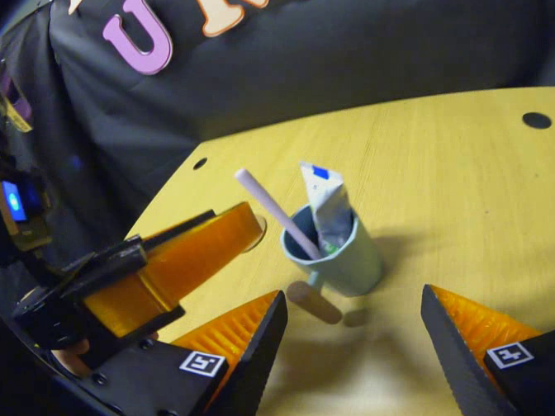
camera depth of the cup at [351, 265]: 22.8 centimetres
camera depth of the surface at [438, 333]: 10.0 centimetres
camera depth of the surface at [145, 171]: 100.7 centimetres
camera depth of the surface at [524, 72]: 30.5 centimetres
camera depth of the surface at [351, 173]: 42.2 centimetres
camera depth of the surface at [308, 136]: 58.2 centimetres
